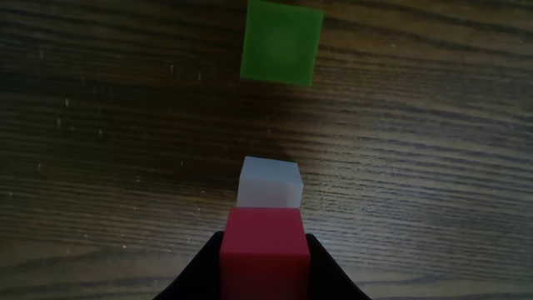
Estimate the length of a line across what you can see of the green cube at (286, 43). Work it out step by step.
Physical span ≈ 2.5 cm
Edges: (244, 38), (317, 47)
Span in pixels = √((317 - 244)² + (47 - 38)²) = 74 px
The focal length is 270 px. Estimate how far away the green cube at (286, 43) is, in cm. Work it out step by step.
Distance from the camera = focal length · physical span / span in pixels = 270 · 2.5 / 74 = 9.1 cm
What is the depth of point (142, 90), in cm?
12.4
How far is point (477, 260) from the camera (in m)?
0.145
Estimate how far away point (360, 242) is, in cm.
14.3
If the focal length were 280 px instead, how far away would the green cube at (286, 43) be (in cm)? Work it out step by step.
Distance from the camera = focal length · physical span / span in pixels = 280 · 2.5 / 74 = 9.5 cm
